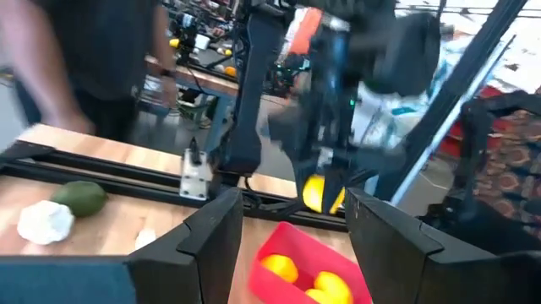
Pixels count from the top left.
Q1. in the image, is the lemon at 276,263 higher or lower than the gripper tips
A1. lower

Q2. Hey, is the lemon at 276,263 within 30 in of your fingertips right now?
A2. yes

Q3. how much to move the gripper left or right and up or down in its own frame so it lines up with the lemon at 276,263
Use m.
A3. left 0.004 and down 0.257

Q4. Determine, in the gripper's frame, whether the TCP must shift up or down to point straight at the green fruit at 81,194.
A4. down

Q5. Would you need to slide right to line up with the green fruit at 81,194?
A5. no

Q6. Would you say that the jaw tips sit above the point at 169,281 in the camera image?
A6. yes

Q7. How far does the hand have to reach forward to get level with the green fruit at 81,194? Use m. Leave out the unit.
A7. 0.273

